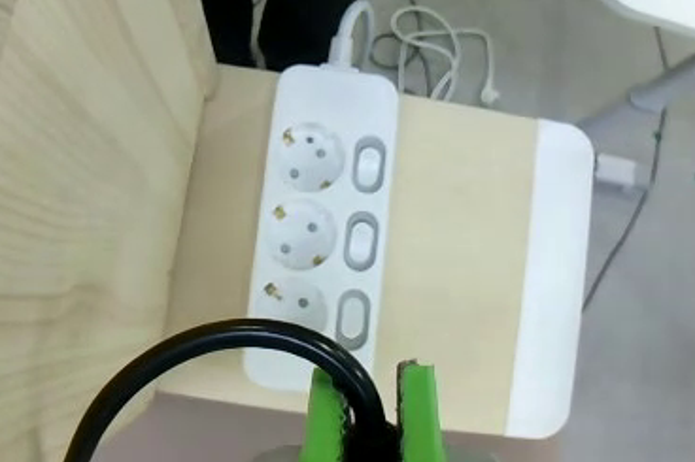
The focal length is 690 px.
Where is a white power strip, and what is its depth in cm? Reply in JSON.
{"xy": [331, 149], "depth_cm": 36.9}
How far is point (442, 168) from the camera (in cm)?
41.4
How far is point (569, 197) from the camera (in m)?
0.420
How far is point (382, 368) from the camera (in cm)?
39.4
